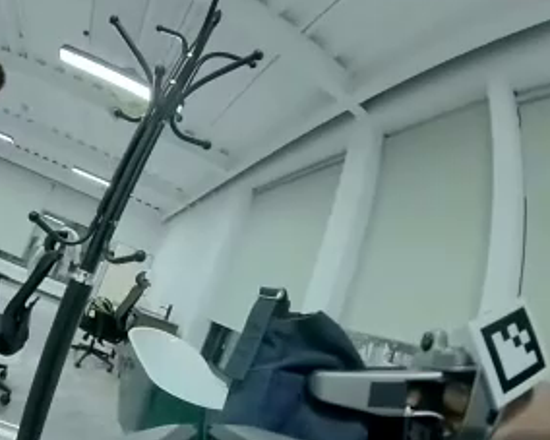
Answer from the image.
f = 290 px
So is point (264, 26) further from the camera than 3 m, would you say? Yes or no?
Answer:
No.
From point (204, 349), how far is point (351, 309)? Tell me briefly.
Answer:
Estimated: 2.02 m.
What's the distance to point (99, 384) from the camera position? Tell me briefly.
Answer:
Somewhere near 2.06 m.
